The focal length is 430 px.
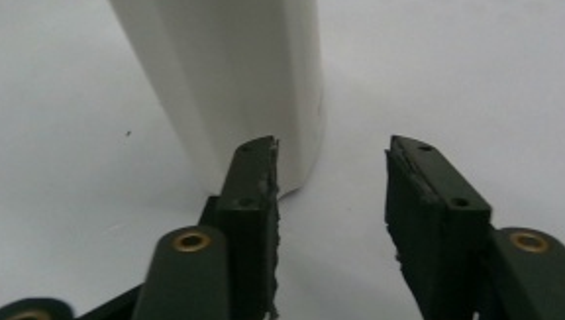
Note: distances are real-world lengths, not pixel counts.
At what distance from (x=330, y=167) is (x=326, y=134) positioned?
0.056 feet

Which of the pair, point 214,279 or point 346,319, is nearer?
point 214,279

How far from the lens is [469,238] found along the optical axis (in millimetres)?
72

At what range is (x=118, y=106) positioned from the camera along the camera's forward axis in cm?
20.5

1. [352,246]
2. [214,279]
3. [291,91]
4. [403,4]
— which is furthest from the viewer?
[403,4]

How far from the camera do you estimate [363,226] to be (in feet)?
0.526

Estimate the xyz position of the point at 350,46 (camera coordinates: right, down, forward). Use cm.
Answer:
(3.4, -5.7, 21.0)

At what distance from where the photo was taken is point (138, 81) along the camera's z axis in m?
0.213

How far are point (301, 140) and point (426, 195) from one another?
65 mm

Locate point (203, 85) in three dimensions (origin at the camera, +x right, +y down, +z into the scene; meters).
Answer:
(-0.021, -0.020, 0.115)

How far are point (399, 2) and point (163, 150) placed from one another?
5.65 inches

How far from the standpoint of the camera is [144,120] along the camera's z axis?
19.9cm

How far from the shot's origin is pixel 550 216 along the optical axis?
0.154 metres

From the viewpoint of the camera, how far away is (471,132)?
0.176m

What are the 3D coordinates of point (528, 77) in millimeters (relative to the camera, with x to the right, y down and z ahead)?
(112, -37, 188)

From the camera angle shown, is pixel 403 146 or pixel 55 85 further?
pixel 55 85

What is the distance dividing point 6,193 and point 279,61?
144 mm

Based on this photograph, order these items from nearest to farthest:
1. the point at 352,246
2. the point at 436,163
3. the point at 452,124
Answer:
the point at 436,163 → the point at 352,246 → the point at 452,124

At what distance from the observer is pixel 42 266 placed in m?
0.167

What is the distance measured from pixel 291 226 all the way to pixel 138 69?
11.8cm

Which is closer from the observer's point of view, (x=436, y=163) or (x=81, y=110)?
(x=436, y=163)

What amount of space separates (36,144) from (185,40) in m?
0.134

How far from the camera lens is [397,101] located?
7.45 inches
